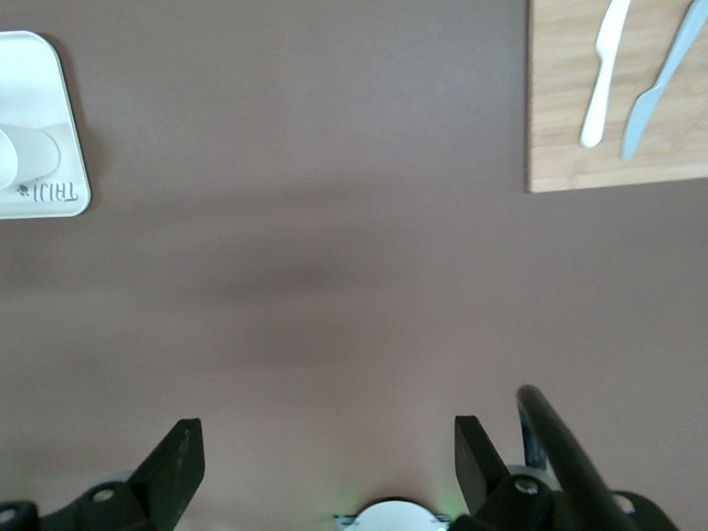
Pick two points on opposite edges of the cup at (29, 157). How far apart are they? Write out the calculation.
Physical size ≈ 6.3 cm
Opposite edges: (29, 128), (29, 179)
Apparent size = 179 − 128 = 51 px
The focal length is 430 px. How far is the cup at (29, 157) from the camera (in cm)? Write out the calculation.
Distance = focal length × physical size ÷ apparent size = 430 × 6.3 ÷ 51 = 53.1 cm
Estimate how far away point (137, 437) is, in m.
0.68
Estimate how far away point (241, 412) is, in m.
0.66
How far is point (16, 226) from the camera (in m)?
0.58
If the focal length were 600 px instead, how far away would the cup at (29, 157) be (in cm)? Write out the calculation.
Distance = focal length × physical size ÷ apparent size = 600 × 6.3 ÷ 51 = 74.1 cm
